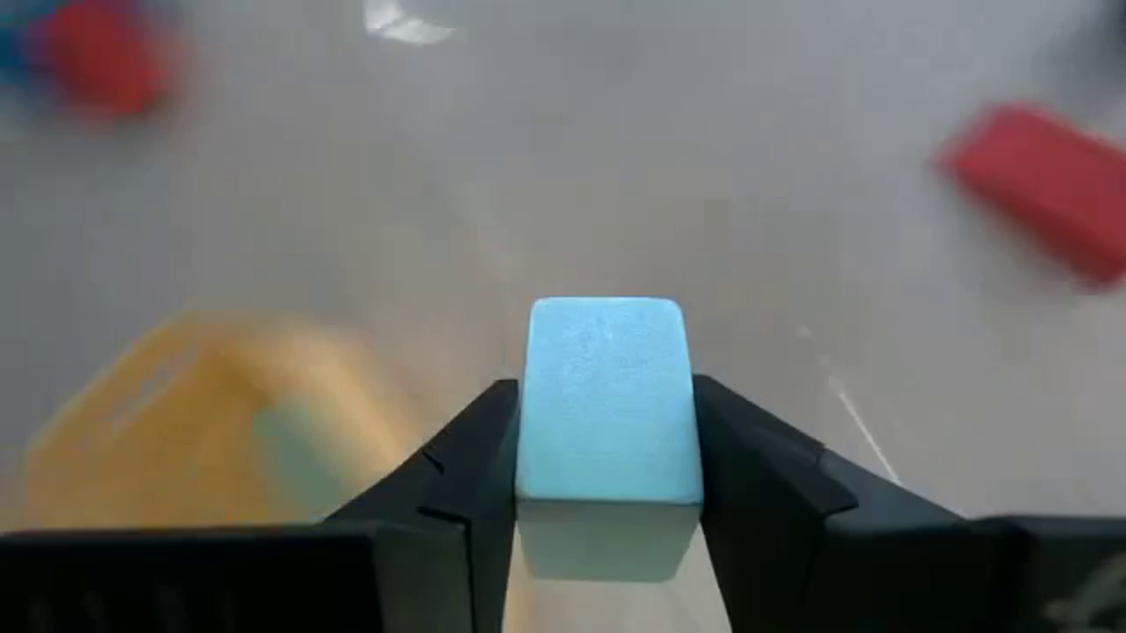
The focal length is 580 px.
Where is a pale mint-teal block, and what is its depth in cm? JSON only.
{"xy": [606, 401], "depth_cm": 9.5}
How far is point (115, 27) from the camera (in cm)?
21.7
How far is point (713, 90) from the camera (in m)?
0.197
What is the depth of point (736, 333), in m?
0.198
